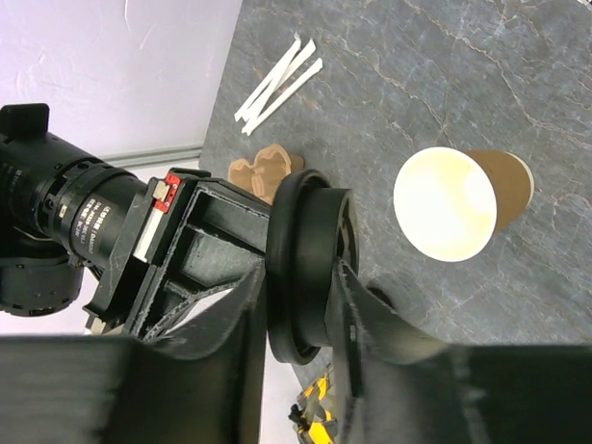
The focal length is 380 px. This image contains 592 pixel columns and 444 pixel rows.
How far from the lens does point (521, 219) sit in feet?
1.070

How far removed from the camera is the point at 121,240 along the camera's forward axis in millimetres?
198

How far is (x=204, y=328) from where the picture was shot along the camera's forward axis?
8.2cm

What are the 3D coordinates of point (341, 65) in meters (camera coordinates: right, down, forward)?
(0.056, -0.193, 0.462)

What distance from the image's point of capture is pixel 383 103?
422 millimetres

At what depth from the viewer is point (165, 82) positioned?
2.403ft

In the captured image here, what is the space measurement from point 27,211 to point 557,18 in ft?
1.251

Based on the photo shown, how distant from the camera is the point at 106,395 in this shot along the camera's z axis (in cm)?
3.4

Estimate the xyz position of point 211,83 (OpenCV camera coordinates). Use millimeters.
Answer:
(-176, -288, 784)

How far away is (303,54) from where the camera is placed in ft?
1.684

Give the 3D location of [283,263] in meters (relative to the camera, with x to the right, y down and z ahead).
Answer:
(-0.004, 0.015, 0.135)

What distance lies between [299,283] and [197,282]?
9.9cm

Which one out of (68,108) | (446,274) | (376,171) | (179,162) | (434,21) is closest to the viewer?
(434,21)

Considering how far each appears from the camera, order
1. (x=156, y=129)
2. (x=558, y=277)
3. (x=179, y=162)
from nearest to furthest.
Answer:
1. (x=558, y=277)
2. (x=156, y=129)
3. (x=179, y=162)

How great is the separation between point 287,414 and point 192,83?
0.681 meters

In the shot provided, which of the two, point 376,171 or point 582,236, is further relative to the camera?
point 376,171

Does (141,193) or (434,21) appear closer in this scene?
(141,193)

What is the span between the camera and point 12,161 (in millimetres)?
218

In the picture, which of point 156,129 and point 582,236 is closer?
point 582,236

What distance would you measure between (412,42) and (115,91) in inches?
22.10

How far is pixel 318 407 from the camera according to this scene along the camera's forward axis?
0.617m

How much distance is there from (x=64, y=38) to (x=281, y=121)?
0.356m

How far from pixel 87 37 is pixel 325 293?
651mm
